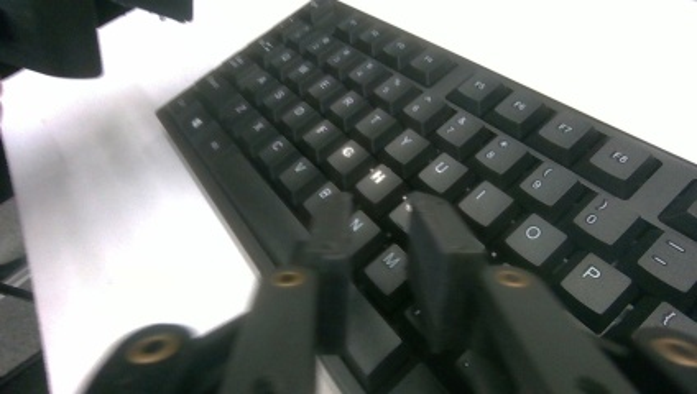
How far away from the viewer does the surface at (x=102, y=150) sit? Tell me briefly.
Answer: 0.222 m from the camera.
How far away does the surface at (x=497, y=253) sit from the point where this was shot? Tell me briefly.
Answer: 0.113 m from the camera.
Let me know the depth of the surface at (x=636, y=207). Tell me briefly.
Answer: 0.109 m or so.
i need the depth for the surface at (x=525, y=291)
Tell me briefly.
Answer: Roughly 0.063 m.
